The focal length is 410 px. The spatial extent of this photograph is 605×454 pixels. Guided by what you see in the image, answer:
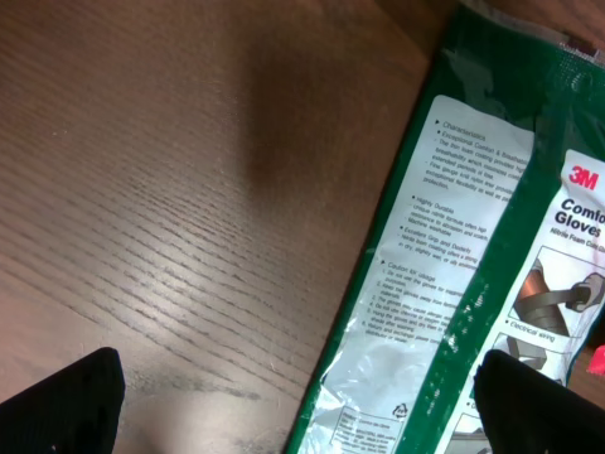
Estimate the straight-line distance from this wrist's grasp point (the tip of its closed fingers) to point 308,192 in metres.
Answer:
0.11

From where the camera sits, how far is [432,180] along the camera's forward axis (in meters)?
0.19

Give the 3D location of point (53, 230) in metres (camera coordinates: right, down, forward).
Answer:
(-0.119, 0.002, 0.194)

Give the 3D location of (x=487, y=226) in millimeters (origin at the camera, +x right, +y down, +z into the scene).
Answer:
(87, 0, 193)

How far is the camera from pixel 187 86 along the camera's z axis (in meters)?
0.18

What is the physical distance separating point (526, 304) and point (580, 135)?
84 millimetres

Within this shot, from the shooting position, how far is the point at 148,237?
0.648 ft

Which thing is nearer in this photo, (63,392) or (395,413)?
(63,392)

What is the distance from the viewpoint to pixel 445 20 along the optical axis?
0.19 m

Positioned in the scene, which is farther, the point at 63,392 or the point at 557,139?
the point at 557,139

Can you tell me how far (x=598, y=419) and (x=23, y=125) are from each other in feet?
0.73

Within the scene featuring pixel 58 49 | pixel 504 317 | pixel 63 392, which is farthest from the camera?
pixel 504 317

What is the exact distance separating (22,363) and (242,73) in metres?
0.18

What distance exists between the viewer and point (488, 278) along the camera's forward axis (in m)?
0.20

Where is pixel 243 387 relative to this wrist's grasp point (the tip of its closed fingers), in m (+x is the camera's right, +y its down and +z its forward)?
(-0.029, 0.052, 0.122)

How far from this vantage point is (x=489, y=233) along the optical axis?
194 mm

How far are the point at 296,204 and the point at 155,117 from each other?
0.08m

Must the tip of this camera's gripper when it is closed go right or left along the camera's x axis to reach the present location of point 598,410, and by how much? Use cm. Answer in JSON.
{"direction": "right", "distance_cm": 4.9}

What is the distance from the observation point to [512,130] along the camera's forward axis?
187 millimetres

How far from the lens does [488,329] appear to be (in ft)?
0.67

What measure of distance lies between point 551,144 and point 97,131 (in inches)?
8.26

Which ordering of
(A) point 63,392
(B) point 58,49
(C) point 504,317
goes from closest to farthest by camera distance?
(A) point 63,392
(B) point 58,49
(C) point 504,317

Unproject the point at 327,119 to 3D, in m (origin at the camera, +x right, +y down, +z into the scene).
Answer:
(0.011, -0.050, 0.191)

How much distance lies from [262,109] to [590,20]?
6.20 inches

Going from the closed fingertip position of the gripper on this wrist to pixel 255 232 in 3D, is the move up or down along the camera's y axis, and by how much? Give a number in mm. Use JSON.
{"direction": "up", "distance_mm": 31}

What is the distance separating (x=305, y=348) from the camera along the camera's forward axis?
0.21 meters

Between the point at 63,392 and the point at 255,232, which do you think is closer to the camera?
the point at 63,392
